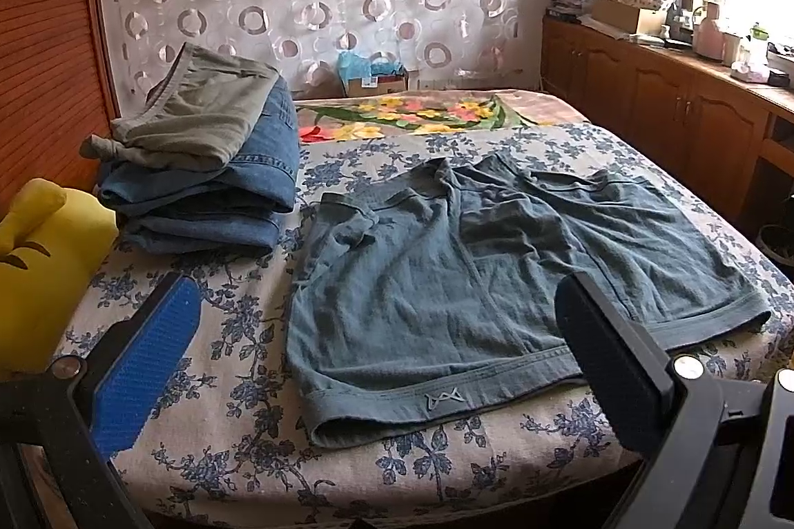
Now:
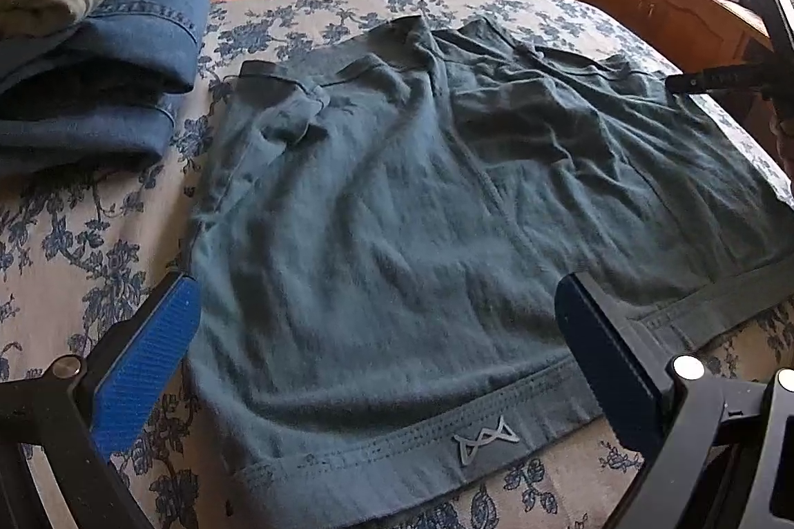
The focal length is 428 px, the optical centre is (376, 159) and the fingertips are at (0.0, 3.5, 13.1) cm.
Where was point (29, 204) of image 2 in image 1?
[179, 272]
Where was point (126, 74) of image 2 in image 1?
[252, 199]
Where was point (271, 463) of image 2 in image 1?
[326, 391]
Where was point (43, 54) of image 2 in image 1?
[201, 183]
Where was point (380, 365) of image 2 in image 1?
[391, 358]
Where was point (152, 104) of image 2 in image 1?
[267, 218]
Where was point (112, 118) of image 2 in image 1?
[242, 224]
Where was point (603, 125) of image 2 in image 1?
[565, 227]
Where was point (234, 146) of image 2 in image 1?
[318, 245]
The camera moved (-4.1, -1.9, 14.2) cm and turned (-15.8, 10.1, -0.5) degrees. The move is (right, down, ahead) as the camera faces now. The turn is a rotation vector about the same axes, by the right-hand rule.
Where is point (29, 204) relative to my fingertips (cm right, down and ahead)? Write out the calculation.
In image 1: (179, 272)
Lens distortion: too large to triangulate
Estimated depth ≈ 17.9 cm
Right of the camera ≈ -19.3 cm
Down from the camera ≈ 2.5 cm
Offset = (right, down, depth) - fingertips = (-19.3, 2.5, 17.9) - (0.0, 3.5, 13.1) = (-19.3, -1.0, 4.8) cm
If I closed now, would that point be between the fingertips? no
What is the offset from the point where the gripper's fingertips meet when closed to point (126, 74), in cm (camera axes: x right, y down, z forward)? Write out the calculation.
In image 1: (252, 199)
Lens distortion: too large to triangulate
Estimated depth ≈ 19.4 cm
Right of the camera ≈ -13.1 cm
Down from the camera ≈ -4.5 cm
Offset = (right, down, depth) - fingertips = (-13.1, -4.5, 19.4) - (0.0, 3.5, 13.1) = (-13.1, -8.0, 6.3) cm
If I closed now, would that point be between the fingertips? no
